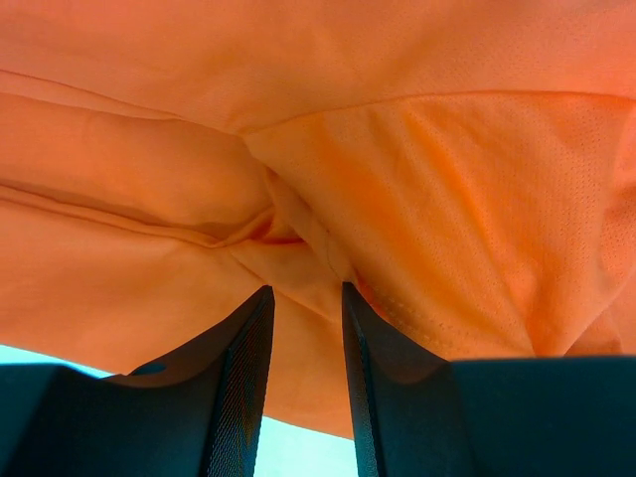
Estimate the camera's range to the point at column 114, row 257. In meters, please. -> 0.188 m
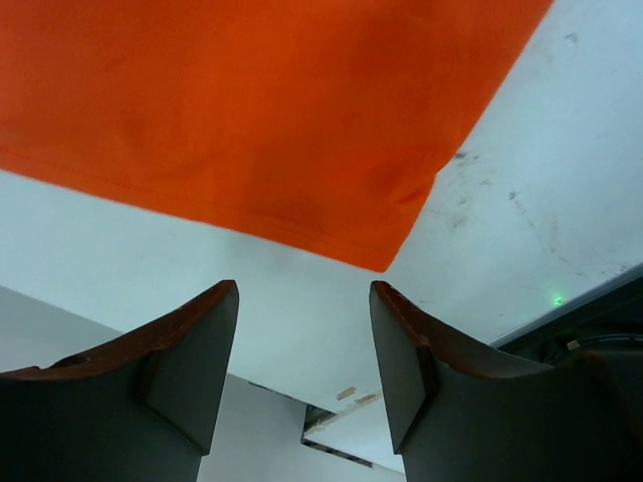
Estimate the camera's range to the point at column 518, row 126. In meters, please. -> 0.155 m
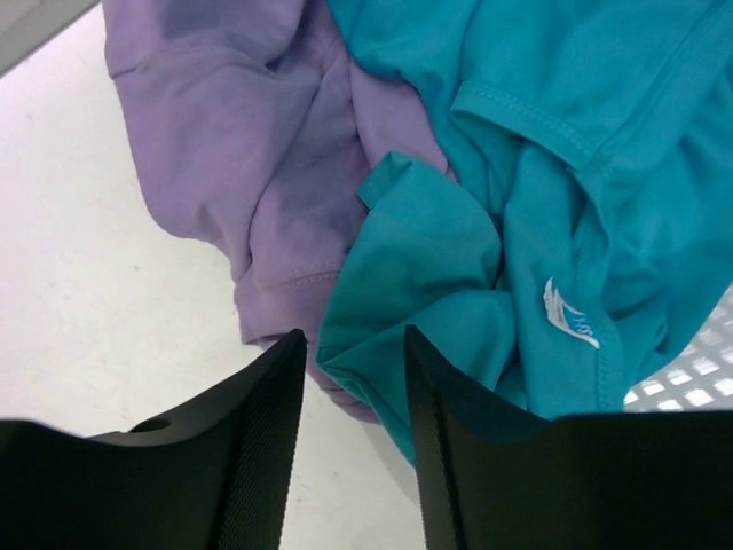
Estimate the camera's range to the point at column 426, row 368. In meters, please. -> 0.106 m
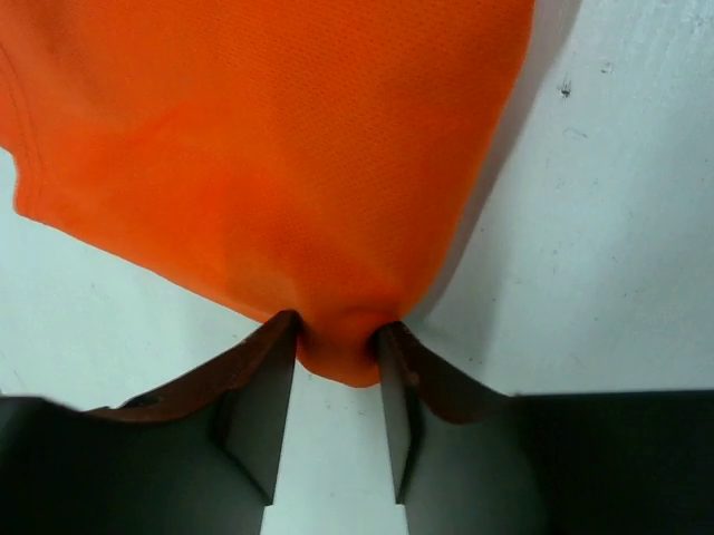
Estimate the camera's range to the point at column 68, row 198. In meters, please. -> 0.192 m
